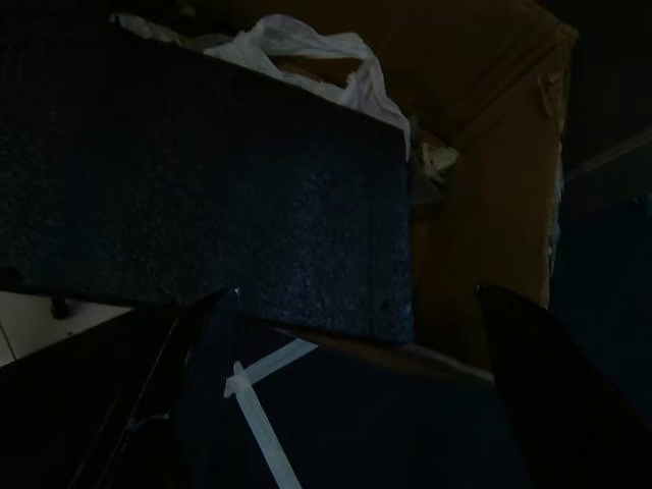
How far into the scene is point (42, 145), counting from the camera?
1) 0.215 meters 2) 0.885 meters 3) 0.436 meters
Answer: 1
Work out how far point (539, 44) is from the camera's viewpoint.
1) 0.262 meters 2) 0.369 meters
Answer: 2
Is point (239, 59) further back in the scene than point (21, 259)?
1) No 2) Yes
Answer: 2
